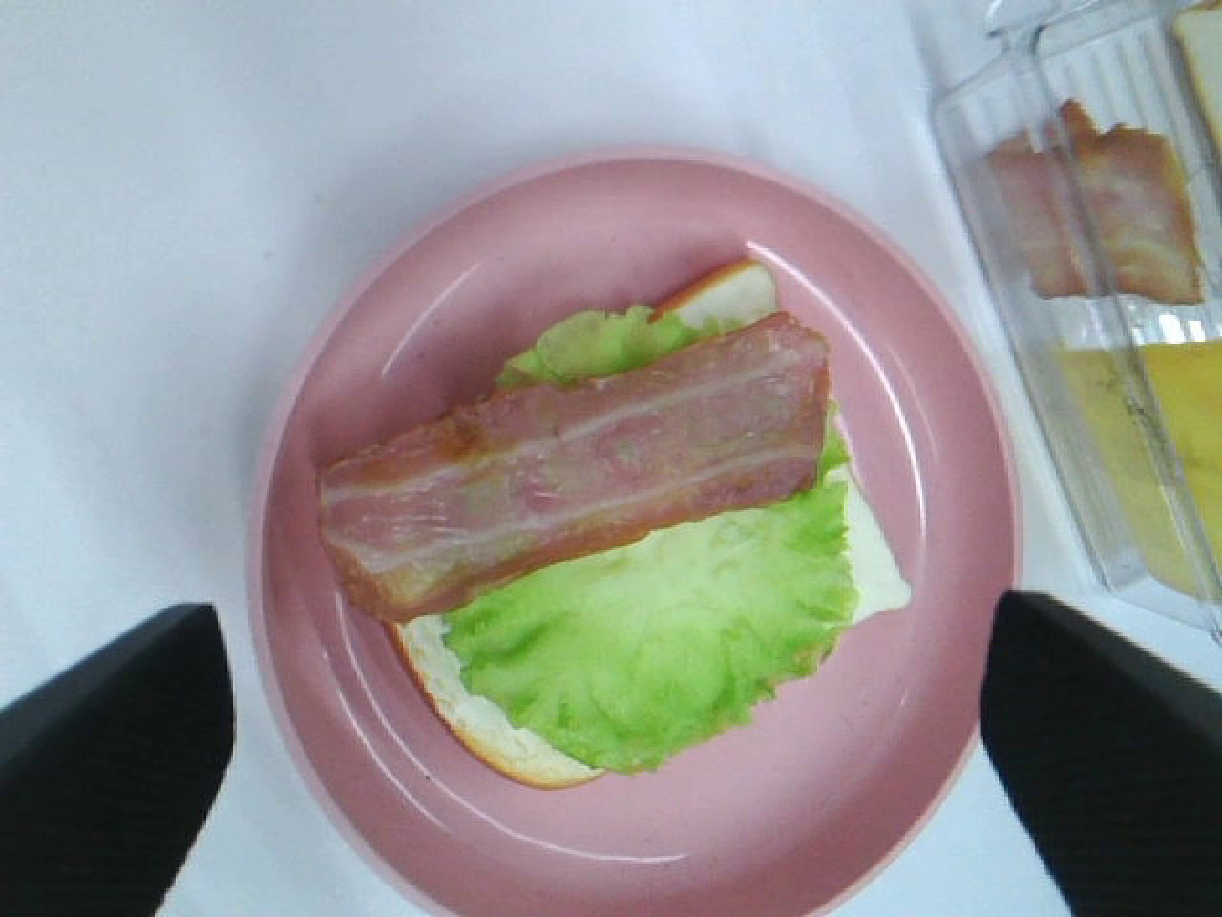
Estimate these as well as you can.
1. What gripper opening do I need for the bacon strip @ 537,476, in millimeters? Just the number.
41
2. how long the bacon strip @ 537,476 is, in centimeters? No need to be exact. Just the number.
13
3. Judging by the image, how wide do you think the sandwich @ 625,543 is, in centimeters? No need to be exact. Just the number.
13
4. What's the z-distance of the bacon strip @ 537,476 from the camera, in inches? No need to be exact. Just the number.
9
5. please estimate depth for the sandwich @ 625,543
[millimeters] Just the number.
235
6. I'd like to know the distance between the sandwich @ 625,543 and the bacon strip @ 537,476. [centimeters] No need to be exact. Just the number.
3
